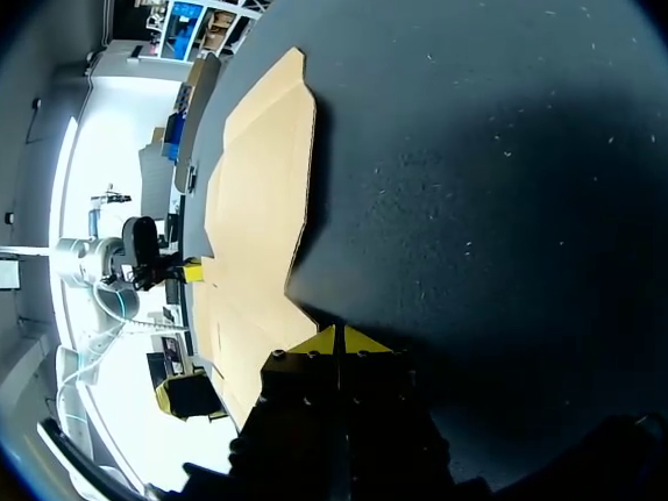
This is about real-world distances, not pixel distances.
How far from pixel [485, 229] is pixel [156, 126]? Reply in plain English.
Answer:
380 centimetres
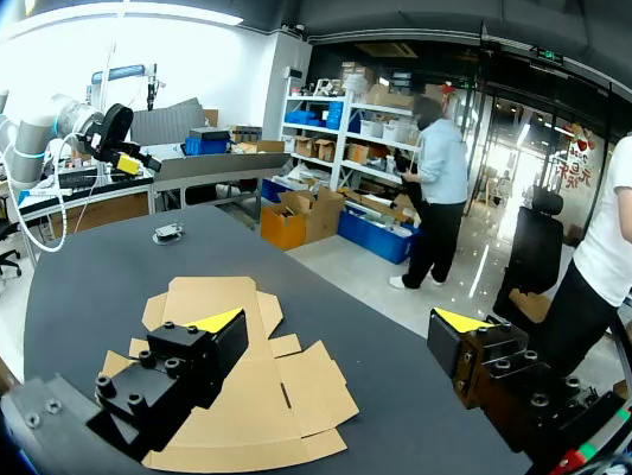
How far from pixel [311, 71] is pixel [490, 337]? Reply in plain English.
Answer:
452 centimetres
